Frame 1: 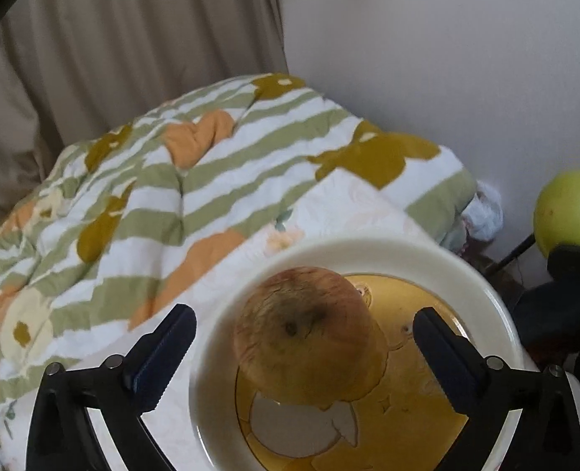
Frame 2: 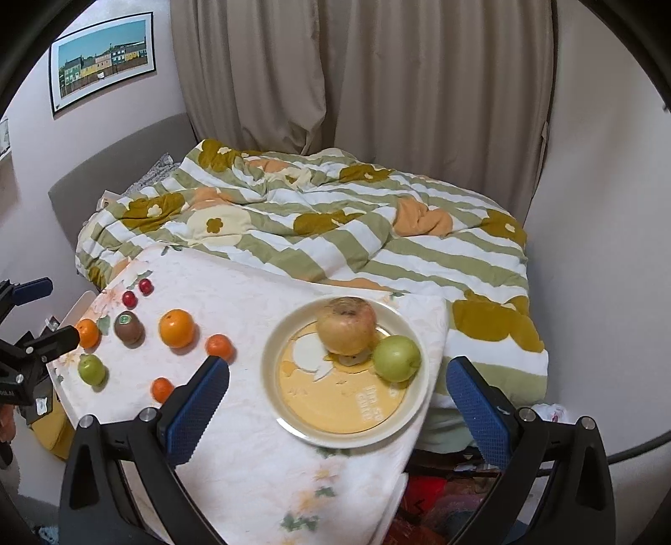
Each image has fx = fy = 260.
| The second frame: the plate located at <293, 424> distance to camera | 24.1cm |
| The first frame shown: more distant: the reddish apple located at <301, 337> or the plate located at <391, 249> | The plate |
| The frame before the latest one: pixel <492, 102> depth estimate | 38.4cm |
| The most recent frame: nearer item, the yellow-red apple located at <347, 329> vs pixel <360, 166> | The yellow-red apple located at <347, 329> |
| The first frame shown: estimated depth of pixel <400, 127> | 69.7cm |
